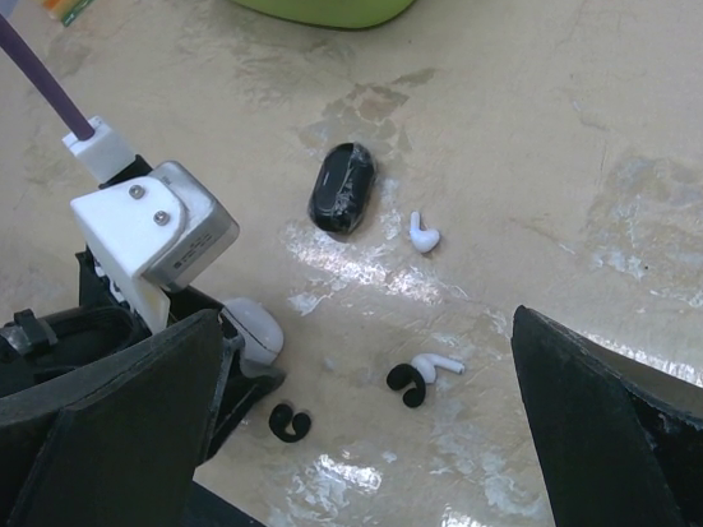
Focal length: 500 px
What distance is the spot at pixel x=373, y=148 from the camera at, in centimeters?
About 37 centimeters.
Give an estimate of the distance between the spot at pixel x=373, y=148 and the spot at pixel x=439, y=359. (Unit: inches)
Just about 6 inches.
